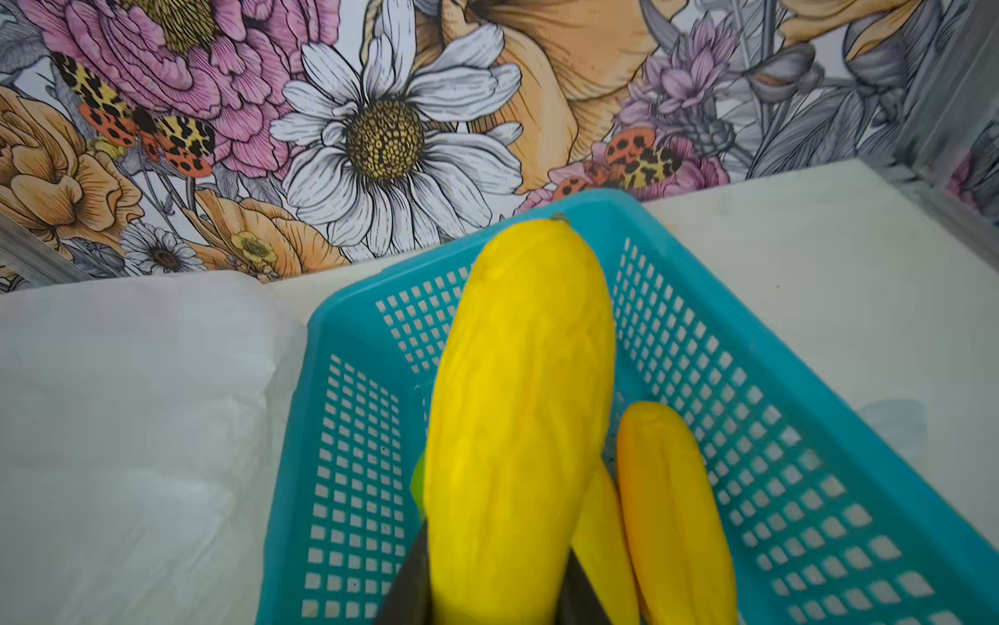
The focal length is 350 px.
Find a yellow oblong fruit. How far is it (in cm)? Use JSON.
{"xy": [681, 558], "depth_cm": 17.1}
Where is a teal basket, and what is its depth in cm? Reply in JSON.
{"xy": [851, 548], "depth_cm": 13.9}
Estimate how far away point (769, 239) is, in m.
0.34
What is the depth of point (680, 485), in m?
0.19
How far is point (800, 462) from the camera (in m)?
0.15
